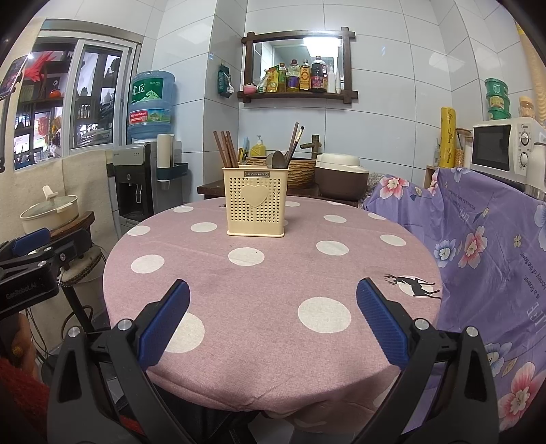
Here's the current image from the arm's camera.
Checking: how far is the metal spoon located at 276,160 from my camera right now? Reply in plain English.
Its depth is about 46.7 centimetres.
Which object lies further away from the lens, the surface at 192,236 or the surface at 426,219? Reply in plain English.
Farther: the surface at 426,219
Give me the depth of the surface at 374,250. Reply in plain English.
About 42.2 centimetres from the camera.
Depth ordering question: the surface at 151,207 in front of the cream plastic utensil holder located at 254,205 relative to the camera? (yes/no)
No.
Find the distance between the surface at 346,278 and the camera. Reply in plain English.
The camera is 32.7 centimetres from the surface at 346,278.
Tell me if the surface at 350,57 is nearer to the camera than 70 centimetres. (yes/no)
No.
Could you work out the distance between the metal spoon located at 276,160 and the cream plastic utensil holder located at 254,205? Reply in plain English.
Just about 11.5 centimetres.
